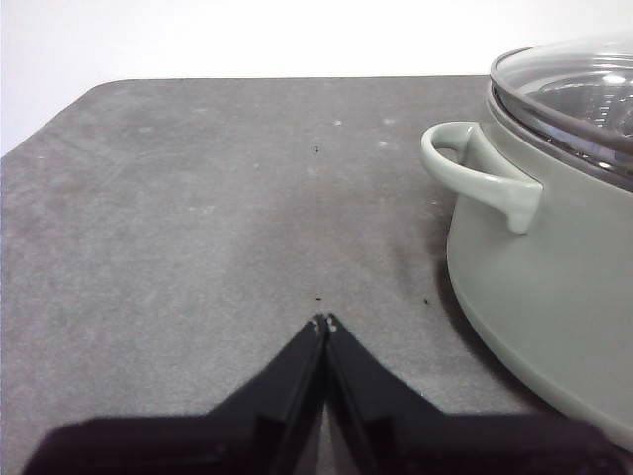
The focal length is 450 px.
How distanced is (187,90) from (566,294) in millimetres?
634

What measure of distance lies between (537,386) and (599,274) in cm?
7.3

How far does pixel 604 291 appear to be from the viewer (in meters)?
0.173

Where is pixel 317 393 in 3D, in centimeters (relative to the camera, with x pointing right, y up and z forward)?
(-0.1, -3.8, 11.0)

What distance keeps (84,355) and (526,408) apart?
0.249m

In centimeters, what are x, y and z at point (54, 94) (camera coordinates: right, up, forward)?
(-44.5, 23.8, 74.6)

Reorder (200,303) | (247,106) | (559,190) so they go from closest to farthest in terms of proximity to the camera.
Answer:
(559,190), (200,303), (247,106)

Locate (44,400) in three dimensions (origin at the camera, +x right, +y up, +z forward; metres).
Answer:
(-0.150, -0.087, 0.242)

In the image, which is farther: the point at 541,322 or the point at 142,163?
the point at 142,163

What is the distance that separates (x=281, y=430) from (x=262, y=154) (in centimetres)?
44.3

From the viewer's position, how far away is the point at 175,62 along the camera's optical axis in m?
0.724

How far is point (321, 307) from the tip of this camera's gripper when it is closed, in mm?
166

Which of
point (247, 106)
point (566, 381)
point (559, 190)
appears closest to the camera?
point (559, 190)

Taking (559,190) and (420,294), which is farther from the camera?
(420,294)

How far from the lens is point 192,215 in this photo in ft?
1.281

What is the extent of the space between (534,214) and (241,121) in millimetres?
454

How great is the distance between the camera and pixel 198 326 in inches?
11.17

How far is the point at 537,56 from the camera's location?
0.276 m

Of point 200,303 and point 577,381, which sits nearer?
point 577,381

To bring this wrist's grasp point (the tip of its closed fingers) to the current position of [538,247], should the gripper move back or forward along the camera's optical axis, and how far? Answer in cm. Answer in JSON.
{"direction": "forward", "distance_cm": 6.0}

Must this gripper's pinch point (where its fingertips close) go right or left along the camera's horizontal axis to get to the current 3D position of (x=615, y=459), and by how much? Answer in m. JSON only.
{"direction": "right", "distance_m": 0.034}

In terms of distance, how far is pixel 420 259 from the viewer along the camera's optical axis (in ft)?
1.111

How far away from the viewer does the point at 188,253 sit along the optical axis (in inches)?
13.61

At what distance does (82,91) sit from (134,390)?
665 millimetres

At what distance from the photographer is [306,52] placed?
2.367ft

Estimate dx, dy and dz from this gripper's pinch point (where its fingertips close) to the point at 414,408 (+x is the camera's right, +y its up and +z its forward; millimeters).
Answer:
(16, -3, -53)

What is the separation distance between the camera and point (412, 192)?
42.1 cm
